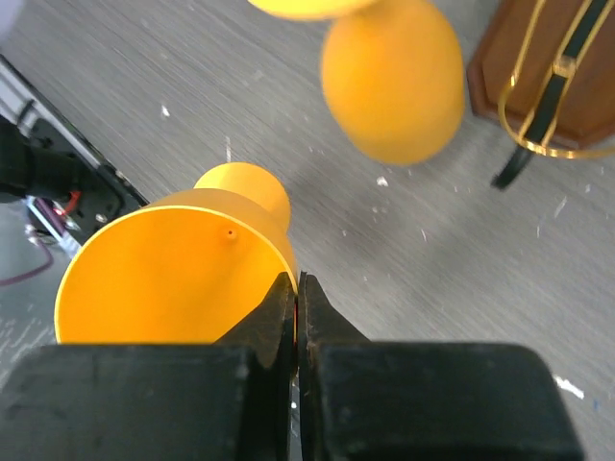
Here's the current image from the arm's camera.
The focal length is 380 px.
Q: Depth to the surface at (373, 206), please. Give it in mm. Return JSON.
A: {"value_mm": 373}
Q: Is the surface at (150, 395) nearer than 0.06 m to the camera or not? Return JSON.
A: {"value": true}
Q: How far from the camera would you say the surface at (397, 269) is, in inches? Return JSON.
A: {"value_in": 14.4}
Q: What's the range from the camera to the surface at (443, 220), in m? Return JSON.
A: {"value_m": 0.351}
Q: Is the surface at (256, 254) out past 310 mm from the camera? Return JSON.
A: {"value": false}
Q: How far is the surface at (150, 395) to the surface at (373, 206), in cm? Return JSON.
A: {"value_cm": 35.5}
